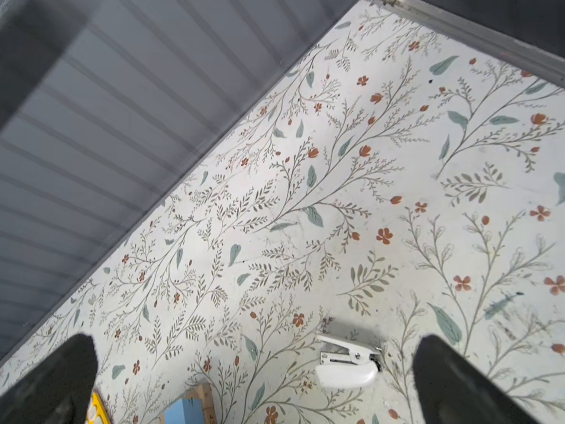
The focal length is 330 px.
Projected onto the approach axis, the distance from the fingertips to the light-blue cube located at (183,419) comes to 5 in.
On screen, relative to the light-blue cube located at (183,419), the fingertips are higher.
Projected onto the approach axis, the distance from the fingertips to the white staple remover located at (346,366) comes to 5 in.
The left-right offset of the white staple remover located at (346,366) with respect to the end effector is 3 in to the right.
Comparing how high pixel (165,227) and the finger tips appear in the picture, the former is higher.
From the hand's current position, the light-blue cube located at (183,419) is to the left.
